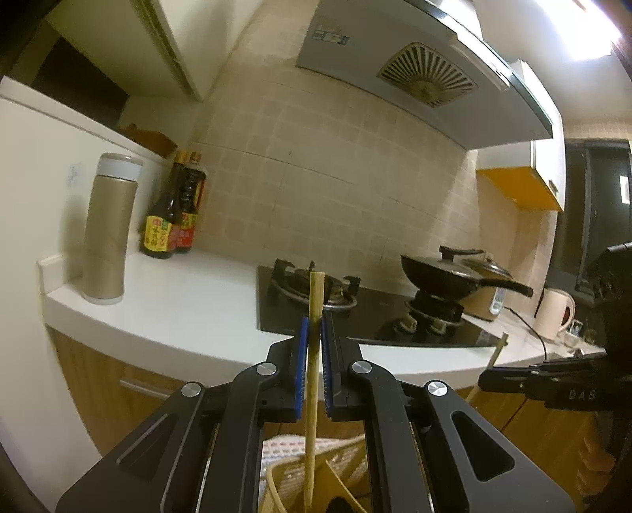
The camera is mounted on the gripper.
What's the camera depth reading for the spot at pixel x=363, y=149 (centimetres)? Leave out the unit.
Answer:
83.6
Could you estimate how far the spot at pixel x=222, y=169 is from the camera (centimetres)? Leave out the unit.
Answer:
73.7
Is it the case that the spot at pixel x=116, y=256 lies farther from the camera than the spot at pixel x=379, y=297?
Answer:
no
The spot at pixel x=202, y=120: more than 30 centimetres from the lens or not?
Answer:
yes
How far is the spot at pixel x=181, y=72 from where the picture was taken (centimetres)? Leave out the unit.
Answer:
43.8
